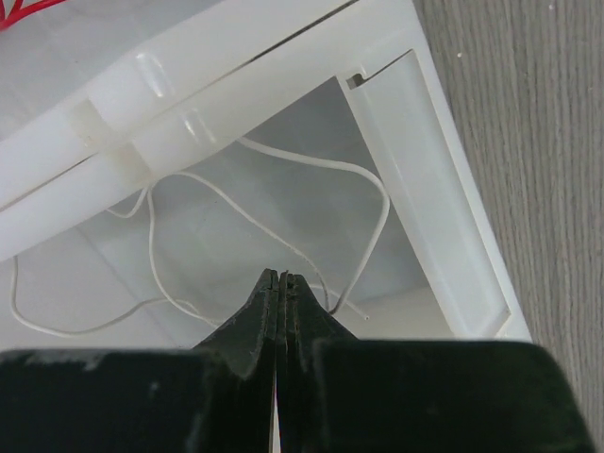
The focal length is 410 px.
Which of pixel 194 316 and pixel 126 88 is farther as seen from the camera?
pixel 194 316

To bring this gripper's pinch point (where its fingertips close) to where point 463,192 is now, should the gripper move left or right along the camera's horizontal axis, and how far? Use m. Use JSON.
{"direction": "right", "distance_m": 0.052}

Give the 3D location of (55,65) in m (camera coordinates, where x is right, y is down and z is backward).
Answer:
(-0.092, -0.060, -0.148)

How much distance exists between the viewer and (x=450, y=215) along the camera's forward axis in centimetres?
11.4

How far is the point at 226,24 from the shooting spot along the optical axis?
0.07 m

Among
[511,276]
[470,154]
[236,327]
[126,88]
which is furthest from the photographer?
[511,276]

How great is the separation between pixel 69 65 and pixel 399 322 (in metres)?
0.17

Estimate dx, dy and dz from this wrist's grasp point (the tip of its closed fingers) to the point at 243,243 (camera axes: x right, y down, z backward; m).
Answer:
(-0.019, -0.011, -0.030)

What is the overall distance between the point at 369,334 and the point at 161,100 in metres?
0.14

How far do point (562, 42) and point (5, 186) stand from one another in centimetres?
15.1

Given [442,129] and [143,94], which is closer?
[143,94]

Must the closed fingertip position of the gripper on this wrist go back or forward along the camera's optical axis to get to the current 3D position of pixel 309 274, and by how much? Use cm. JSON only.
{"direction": "forward", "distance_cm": 3.2}

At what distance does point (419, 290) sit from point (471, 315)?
1.84 inches

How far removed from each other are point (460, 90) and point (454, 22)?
0.02 m

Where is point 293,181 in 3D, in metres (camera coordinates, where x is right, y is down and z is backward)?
(-0.004, -0.017, -0.159)

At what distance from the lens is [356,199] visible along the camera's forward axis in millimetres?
159

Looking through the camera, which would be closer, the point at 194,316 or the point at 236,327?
the point at 236,327

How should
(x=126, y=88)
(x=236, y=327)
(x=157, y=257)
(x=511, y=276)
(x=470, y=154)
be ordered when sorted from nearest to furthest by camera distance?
(x=126, y=88) < (x=236, y=327) < (x=470, y=154) < (x=511, y=276) < (x=157, y=257)

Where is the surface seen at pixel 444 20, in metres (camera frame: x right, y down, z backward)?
(0.043, -0.062, -0.122)

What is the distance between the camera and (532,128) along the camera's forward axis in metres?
0.14

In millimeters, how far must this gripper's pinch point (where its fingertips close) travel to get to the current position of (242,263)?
42

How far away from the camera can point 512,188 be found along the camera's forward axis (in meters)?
0.15

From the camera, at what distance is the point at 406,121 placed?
100 millimetres

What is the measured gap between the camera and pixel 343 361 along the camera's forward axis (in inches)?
1.31

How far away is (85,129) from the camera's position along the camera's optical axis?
7.2cm

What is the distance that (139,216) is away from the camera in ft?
0.59

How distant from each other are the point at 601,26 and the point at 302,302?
11.5 cm
